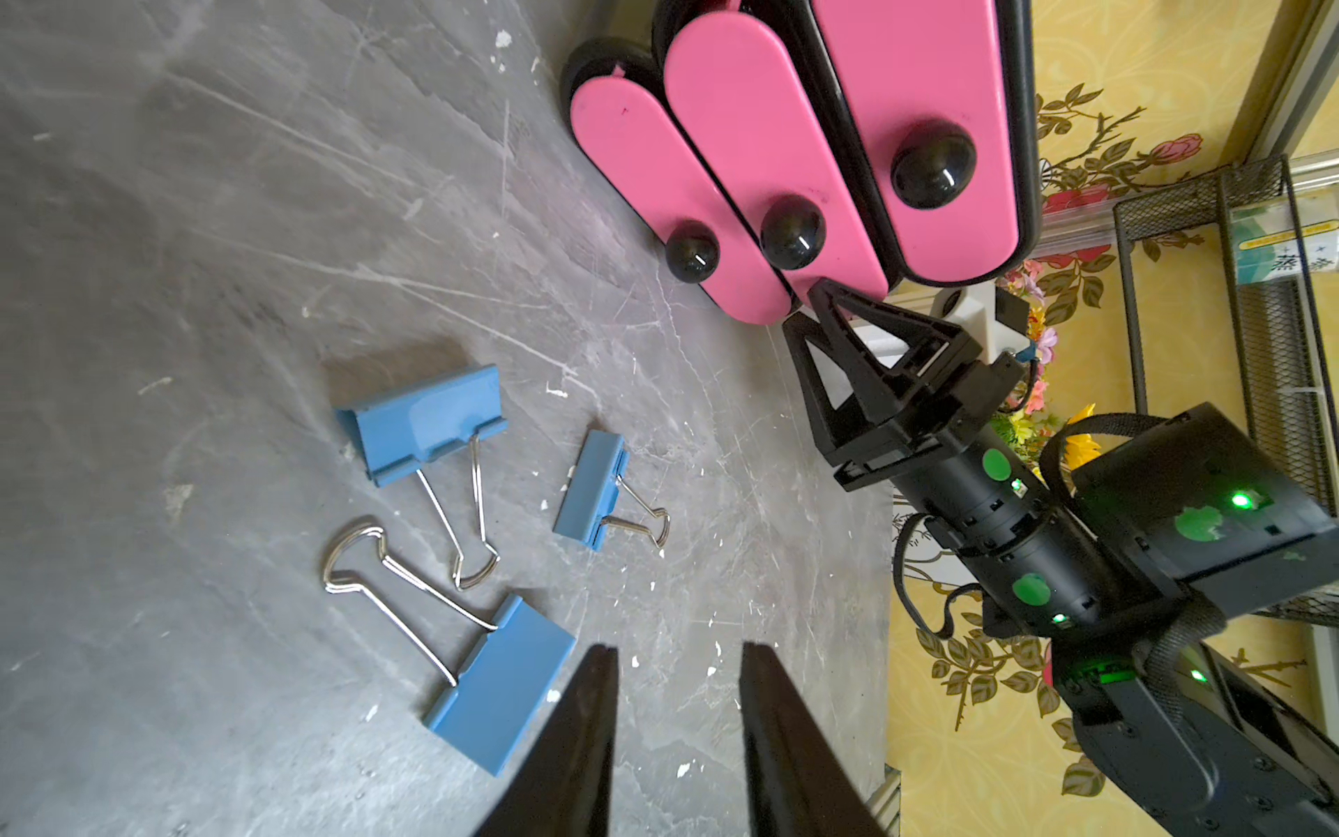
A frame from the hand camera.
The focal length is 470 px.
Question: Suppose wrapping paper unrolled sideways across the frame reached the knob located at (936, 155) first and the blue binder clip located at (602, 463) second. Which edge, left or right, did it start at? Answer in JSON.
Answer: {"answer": "right"}

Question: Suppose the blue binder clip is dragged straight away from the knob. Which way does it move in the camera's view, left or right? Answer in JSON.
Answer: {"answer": "left"}

